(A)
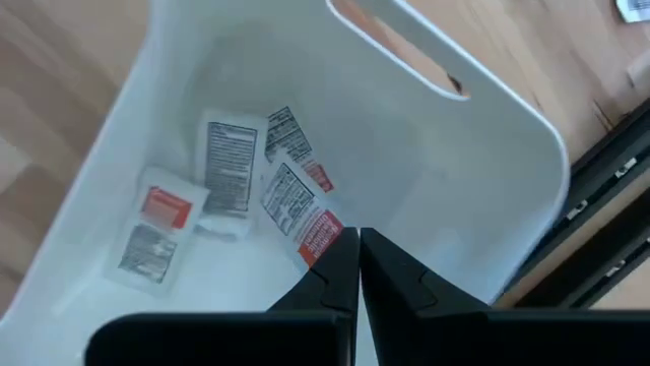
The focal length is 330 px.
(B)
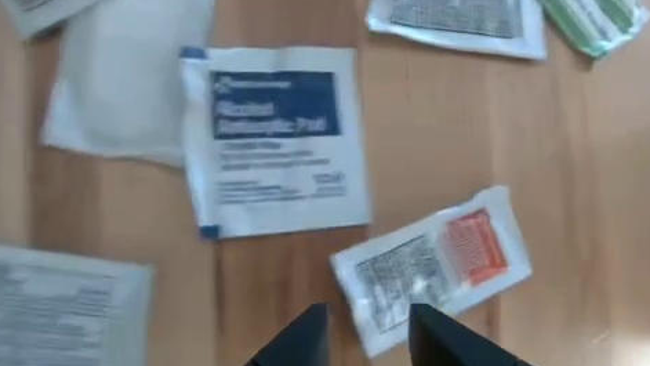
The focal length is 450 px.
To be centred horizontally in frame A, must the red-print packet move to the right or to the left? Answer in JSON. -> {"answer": "right"}
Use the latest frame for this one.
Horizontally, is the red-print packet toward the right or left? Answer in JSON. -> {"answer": "right"}
